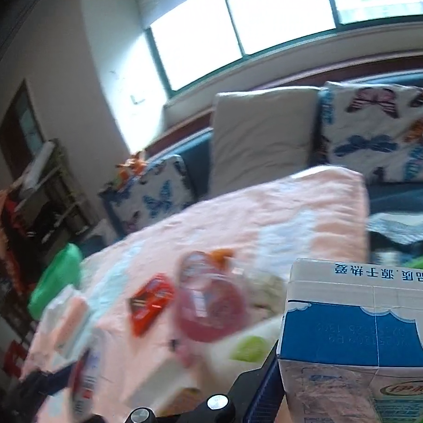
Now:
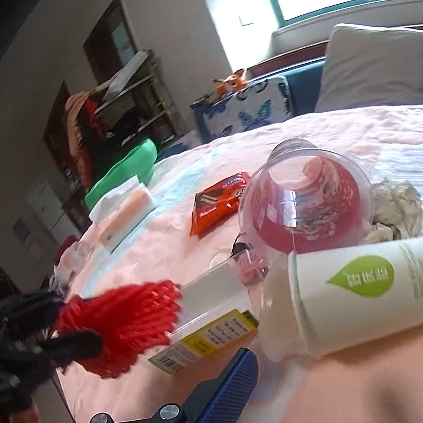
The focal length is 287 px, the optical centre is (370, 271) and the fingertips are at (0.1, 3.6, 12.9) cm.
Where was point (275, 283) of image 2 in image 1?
[203, 364]
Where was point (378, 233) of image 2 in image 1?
[259, 315]
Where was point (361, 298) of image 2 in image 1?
[255, 364]
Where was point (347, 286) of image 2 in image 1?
[245, 359]
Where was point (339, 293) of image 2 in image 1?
[243, 364]
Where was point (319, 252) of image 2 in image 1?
[226, 337]
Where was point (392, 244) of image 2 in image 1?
[267, 324]
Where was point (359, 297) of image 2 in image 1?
[254, 363]
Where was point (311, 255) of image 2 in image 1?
[221, 340]
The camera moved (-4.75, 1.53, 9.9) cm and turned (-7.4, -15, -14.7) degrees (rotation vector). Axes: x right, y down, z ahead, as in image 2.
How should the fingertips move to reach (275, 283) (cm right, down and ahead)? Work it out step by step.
In image 1: (203, 364)
Lens distortion: too large to triangulate
Depth by eye ≈ 15.5 cm
Right of the camera ≈ -5.3 cm
Down from the camera ≈ 0.7 cm
From the fingertips = (right, down, depth) - fingertips = (-5.3, 0.7, 15.5) - (0.1, 3.6, 12.9) = (-5.4, -2.9, 2.6) cm
If I closed now, would that point be between the fingertips? no
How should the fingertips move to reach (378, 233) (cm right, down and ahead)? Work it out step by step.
In image 1: (259, 315)
Lens distortion: too large to triangulate
Depth by eye ≈ 20.8 cm
Right of the camera = (x - centre x) × depth / focal length = (378 - 370) × 20.8 / 287 = 0.6 cm
Down from the camera = (y - centre y) × depth / focal length = (233 - 271) × 20.8 / 287 = -2.8 cm
From the fingertips = (right, down, depth) - fingertips = (0.6, -2.8, 20.8) - (0.1, 3.6, 12.9) = (0.5, -6.4, 7.9) cm
If I closed now, would that point be between the fingertips? no
